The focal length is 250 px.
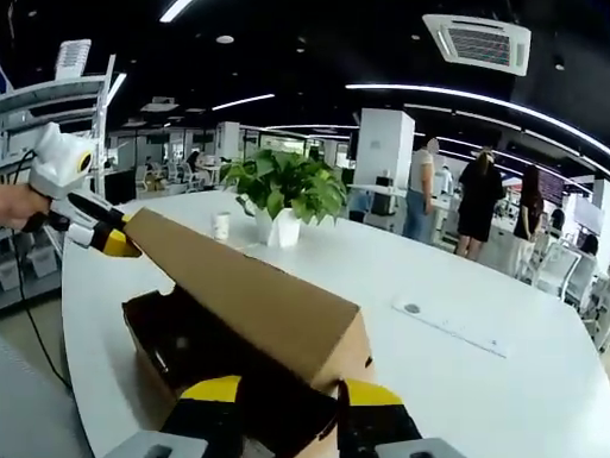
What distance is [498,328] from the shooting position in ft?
1.417

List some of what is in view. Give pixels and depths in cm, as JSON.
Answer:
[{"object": "open shoe box", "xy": [212, 363], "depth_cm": 28.5}]

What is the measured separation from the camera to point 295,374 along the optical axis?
88 millimetres

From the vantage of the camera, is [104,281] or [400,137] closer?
[104,281]

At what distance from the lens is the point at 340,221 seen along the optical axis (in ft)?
3.972

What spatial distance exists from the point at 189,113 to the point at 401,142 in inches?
219.07

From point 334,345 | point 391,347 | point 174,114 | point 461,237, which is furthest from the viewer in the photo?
point 174,114

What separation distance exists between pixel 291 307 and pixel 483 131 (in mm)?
7027

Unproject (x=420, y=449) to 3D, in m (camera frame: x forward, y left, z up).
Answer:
(0.044, -0.034, -0.059)

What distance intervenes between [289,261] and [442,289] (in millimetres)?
440

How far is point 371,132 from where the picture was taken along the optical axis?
5522 mm

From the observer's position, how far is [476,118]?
4.253 meters

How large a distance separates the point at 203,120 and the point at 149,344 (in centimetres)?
738.2

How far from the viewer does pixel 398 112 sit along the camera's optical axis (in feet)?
16.747

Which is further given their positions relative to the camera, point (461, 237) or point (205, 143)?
point (205, 143)

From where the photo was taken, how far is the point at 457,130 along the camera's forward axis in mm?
5437

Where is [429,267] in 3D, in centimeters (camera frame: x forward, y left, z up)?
(76.3, -42.0, -11.6)

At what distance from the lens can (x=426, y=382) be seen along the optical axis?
0.973 ft
